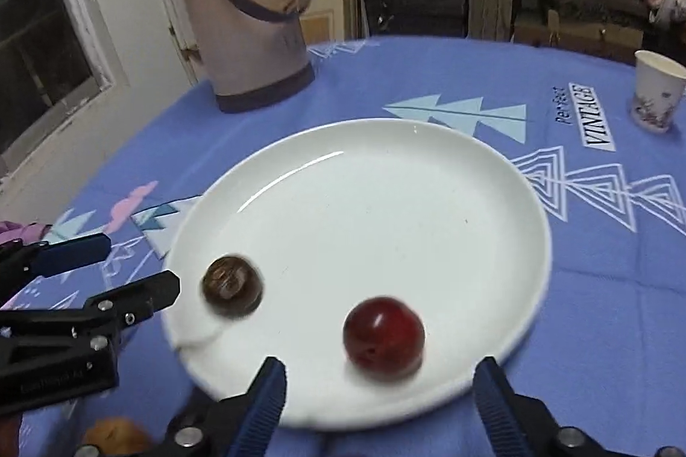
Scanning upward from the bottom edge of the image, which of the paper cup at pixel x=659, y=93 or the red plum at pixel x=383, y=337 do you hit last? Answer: The paper cup
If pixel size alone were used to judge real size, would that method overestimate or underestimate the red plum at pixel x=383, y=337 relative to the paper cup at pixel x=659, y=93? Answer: Overestimate
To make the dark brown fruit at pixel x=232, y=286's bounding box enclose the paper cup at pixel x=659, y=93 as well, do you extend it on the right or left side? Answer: Right
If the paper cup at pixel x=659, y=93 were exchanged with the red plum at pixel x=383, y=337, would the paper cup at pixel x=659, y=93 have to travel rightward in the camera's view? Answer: No
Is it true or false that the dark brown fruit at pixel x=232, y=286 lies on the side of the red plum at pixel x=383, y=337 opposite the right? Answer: True
